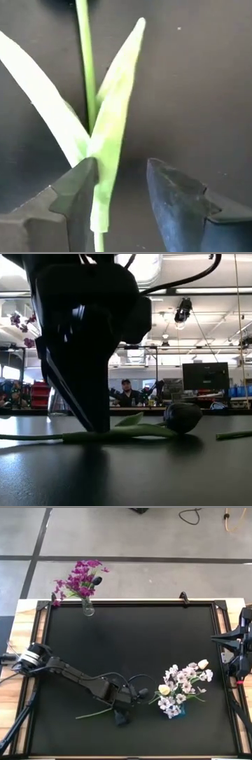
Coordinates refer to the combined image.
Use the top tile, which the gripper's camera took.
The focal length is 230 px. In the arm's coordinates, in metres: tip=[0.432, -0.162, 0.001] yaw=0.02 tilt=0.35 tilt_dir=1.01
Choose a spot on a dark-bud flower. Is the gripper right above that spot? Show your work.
Dark-bud flower: pixel (88, 77)
Spot straight below the gripper: (121, 167)
Error right in the picture ≈ -0.017 m
Error up in the picture ≈ 0.042 m
Picture right, in the arm's axes = (cos(yaw), sin(yaw)) = (cos(0.02), sin(0.02)) = (1.000, 0.020)
Picture up, in the arm's axes = (-sin(yaw), cos(yaw)) = (-0.020, 1.000)
Move = error right × picture right + error up × picture up = -0.017 × (1.000, 0.020) + 0.042 × (-0.020, 1.000) = (-0.018, 0.042) m
New position = tip + move = (0.432, -0.162) + (-0.018, 0.042) = (0.414, -0.120) m
Length of the move = √((-0.018)² + 0.042²) = 0.046 m
Lined up (within 0.02 m)? 0.046 ≥ 0.02, so no
